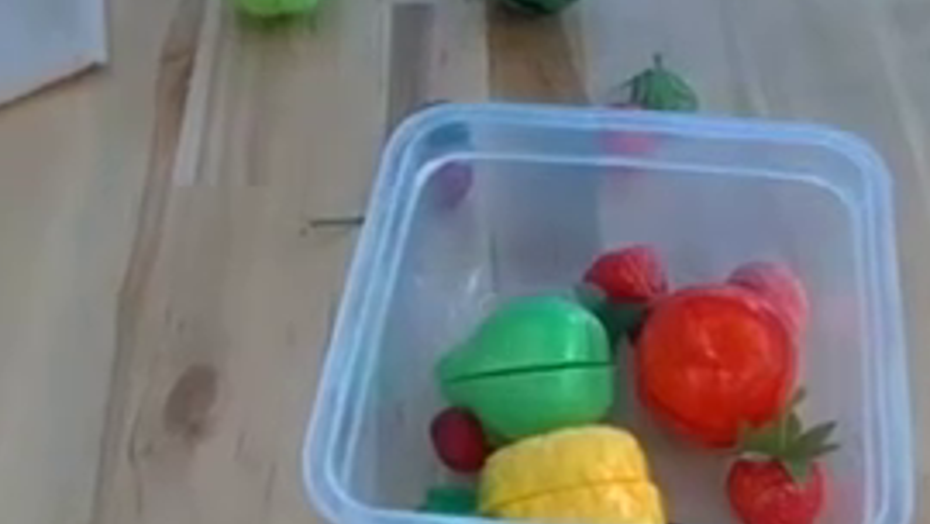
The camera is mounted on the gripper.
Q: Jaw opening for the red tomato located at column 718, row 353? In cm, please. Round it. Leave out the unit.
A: 5
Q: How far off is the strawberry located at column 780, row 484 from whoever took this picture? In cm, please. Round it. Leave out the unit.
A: 36
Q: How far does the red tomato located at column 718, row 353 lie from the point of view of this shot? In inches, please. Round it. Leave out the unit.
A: 14
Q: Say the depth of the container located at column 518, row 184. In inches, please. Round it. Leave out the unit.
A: 16
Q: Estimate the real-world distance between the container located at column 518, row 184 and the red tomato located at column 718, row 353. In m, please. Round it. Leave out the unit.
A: 0.10
